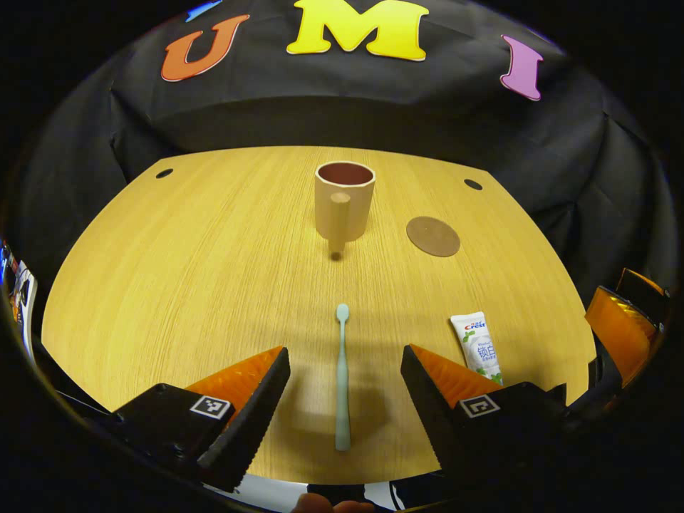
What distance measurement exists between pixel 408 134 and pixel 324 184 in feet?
1.440

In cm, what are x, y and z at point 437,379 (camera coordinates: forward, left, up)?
(9.5, -4.9, -7.3)

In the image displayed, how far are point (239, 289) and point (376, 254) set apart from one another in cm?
17.6

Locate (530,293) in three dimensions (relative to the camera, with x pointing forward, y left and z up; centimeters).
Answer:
(25.7, -28.9, -6.3)

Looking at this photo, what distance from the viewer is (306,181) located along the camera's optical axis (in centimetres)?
40.5

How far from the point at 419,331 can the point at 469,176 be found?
518 mm

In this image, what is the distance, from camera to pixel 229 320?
8.31 inches

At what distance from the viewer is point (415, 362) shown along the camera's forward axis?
0.118 meters

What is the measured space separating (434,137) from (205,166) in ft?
1.972

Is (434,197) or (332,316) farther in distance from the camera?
(434,197)

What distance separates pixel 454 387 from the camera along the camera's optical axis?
0.084 meters

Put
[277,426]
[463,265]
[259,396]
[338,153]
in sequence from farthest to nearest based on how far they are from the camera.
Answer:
[338,153] > [463,265] > [277,426] > [259,396]

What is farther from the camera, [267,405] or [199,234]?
[199,234]

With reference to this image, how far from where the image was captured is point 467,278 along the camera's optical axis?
0.273 m

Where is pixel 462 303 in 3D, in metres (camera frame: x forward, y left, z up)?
(0.246, -0.148, -0.065)

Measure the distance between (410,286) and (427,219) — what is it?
147mm

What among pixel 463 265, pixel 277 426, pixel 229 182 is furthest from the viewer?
pixel 229 182

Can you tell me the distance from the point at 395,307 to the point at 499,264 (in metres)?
0.202

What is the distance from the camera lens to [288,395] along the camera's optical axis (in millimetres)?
167

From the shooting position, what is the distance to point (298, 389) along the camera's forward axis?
17.2 centimetres

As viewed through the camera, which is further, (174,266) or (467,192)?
(467,192)

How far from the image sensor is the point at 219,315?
214mm

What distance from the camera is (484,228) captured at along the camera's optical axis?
1.169 feet
